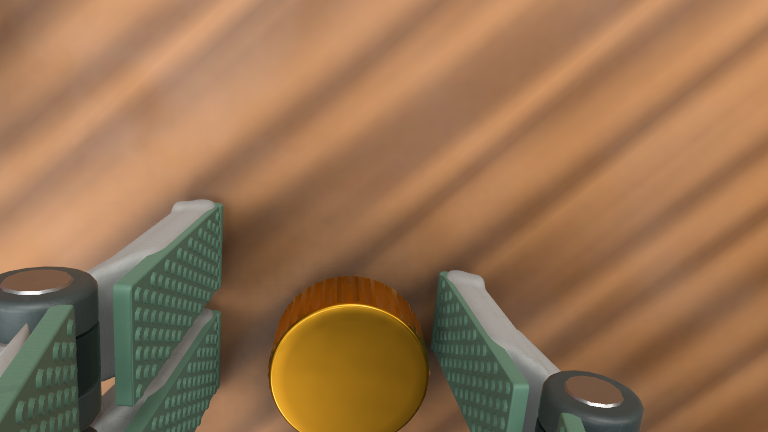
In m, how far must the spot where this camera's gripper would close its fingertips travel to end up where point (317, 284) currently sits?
0.02

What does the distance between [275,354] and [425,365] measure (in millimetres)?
42

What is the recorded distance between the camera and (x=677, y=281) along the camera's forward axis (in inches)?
7.83

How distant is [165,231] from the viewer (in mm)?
148

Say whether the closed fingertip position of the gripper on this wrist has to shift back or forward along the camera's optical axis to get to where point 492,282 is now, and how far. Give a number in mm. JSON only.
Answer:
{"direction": "forward", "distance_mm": 23}

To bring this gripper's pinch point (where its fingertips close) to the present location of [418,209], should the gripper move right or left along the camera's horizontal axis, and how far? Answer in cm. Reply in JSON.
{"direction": "right", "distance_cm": 2.6}

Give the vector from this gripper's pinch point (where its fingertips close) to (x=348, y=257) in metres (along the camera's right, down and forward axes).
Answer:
(0.005, -0.020, 0.018)

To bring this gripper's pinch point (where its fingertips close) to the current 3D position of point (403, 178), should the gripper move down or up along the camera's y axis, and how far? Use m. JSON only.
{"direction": "up", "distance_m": 0.044}

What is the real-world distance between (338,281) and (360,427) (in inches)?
1.68

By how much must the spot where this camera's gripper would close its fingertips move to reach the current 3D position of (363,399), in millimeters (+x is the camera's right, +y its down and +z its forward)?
(10, 20, 6)

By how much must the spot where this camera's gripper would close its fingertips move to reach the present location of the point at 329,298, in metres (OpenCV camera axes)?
(0.000, -0.009, 0.004)

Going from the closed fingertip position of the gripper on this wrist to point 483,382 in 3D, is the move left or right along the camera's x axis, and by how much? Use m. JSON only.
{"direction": "right", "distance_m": 0.039}

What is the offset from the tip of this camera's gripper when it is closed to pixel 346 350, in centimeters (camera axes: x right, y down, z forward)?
(0.5, 0.5, 0.1)

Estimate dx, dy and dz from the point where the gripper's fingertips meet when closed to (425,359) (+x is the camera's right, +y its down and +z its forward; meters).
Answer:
(0.027, 0.008, 0.004)

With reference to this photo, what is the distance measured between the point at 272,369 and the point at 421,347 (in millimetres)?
42

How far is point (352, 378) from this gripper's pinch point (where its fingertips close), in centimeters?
1.5

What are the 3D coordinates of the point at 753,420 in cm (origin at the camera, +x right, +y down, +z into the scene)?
(12.8, 7.1, 21.4)

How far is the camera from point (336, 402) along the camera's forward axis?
0.582 ft

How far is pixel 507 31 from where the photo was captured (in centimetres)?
17.6

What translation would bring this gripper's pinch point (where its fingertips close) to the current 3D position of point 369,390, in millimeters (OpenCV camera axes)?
(11, 17, 5)
